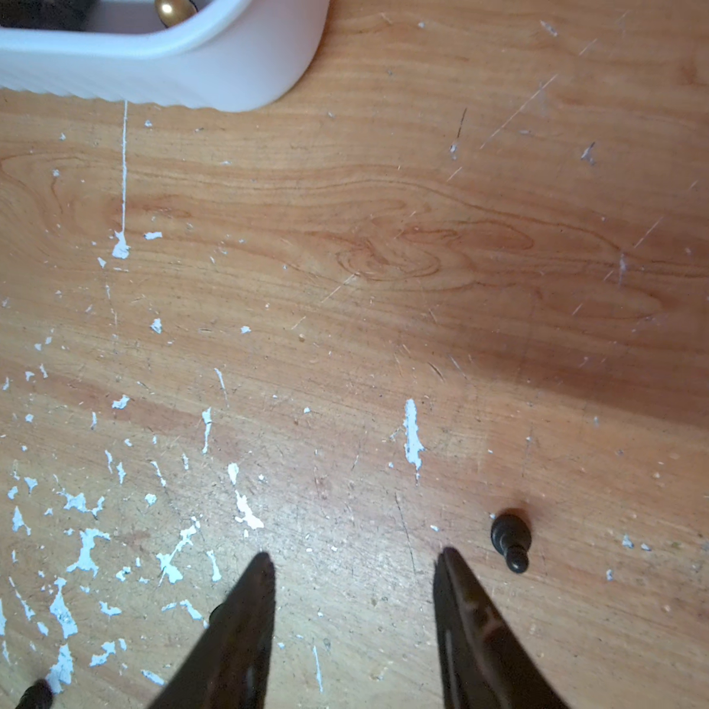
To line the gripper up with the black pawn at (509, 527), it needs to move six centimetres right.
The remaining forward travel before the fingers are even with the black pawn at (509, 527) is five centimetres.
